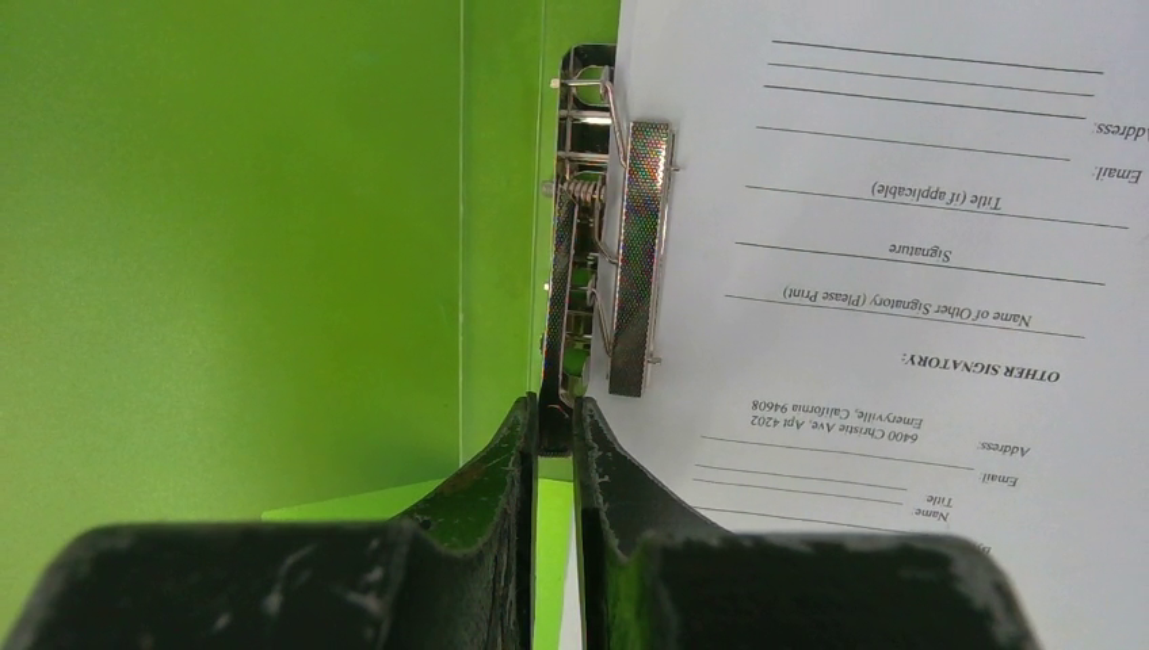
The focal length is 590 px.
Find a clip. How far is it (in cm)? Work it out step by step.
Location: (640, 257)
Opposite edges: (553, 228), (664, 233)
Span in pixels = √((664 - 553)² + (233 - 228)²) = 111 px
Actual span ≈ 2.7 cm
Distance = focal length · actual span / span in pixels = 590 · 2.7 / 111 = 14.4 cm
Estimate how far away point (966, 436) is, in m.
0.152
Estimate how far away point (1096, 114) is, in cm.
12.6
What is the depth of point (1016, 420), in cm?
14.9
